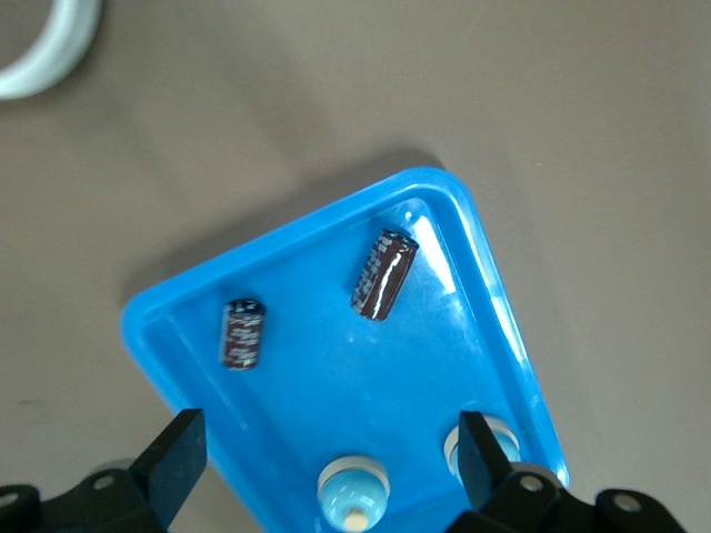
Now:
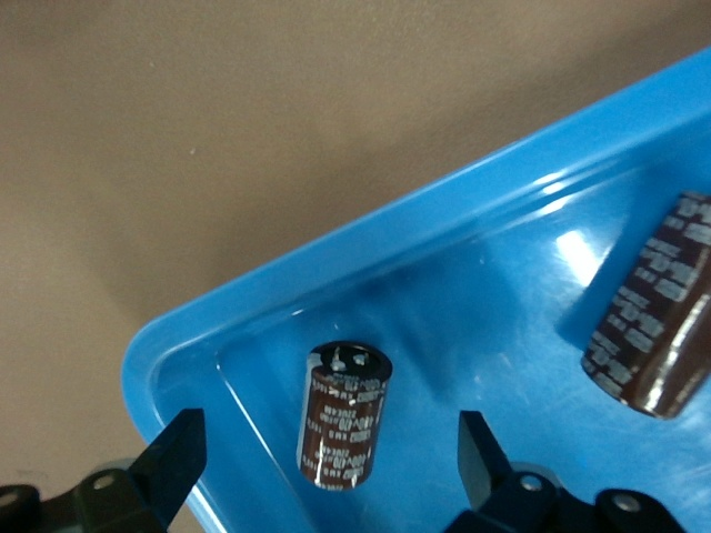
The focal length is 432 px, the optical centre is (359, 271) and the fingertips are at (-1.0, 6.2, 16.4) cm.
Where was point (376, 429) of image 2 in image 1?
[260, 339]
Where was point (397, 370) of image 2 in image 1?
[269, 311]
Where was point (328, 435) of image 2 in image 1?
[236, 342]
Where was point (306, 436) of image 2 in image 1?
[225, 345]
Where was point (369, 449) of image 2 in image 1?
[257, 348]
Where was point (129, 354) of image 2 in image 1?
[126, 312]
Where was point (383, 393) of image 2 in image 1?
[263, 320]
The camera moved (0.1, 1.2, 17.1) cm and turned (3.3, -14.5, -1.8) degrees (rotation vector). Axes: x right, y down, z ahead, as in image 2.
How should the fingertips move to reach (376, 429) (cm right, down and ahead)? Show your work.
In image 1: (260, 339)
Lens distortion: small
Corrected for the turn = (260, 339) rotated by (-3.3, 14.5, 1.8) degrees = (368, 361)
Parallax in y = 361 - 429 = -68 px
Pixels from centre = 361 - 271 = 90 px
Depth = (focal length · move down - pixels from centre · move ahead) / parallax = (432 · 1.2 - 90 · 17.1) / (-68) = (518.4 - 1539) / (-68) = -1020.6 / (-68) = 15.0 cm
Right of the camera = (x - centre x) · depth / focal length = (376 - 359) · 15.0 / 432 = 0.6 cm
Down from the camera = (y - centre y) · depth / focal length = (429 - 271) · 15.0 / 432 = 5.5 cm
From the fingertips = (right, down, depth) - fingertips = (0.6, 5.5, 15.0) - (-1.0, 6.2, 16.4) = (1.6, -0.7, -1.4) cm
Between the fingers? yes
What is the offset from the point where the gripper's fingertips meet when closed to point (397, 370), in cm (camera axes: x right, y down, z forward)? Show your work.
In image 1: (269, 311)
Lens distortion: small
Corrected for the turn = (269, 311) rotated by (-3.3, 14.5, 1.8) degrees = (378, 334)
Parallax in y = 334 - 370 = -36 px
Pixels from centre = 334 - 271 = 63 px
Depth = (focal length · move down - pixels from centre · move ahead) / parallax = (432 · 1.2 - 63 · 17.1) / (-36) = (518.4 - 1077.3) / (-36) = -558.9 / (-36) = 15.5 cm
Right of the camera = (x - centre x) · depth / focal length = (397 - 359) · 15.5 / 432 = 1.4 cm
Down from the camera = (y - centre y) · depth / focal length = (370 - 271) · 15.5 / 432 = 3.6 cm
From the fingertips = (right, down, depth) - fingertips = (1.4, 3.6, 15.5) - (-1.0, 6.2, 16.4) = (2.4, -2.6, -0.9) cm
Between the fingers? no
